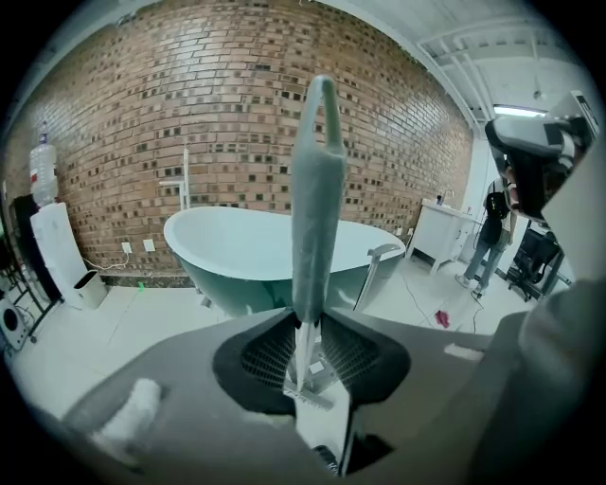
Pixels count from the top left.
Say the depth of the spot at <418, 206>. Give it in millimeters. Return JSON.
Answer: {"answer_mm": 1439}
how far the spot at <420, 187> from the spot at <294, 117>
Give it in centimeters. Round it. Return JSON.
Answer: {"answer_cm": 150}
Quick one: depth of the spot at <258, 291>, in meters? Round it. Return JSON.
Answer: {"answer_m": 0.32}
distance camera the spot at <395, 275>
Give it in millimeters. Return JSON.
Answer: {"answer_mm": 1355}
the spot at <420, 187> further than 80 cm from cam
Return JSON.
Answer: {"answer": true}
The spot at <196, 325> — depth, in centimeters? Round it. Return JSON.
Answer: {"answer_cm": 69}
